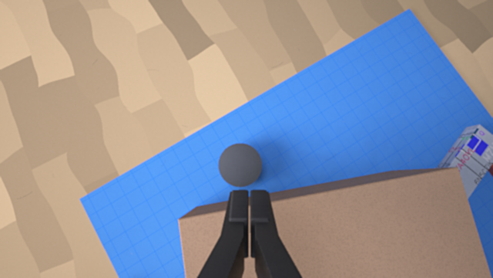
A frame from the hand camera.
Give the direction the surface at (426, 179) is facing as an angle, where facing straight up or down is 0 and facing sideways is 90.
0°.

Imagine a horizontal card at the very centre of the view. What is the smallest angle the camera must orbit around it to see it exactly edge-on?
81°.

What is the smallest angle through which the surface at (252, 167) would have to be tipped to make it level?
0°.

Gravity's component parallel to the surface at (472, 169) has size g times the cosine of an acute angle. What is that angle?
90°.

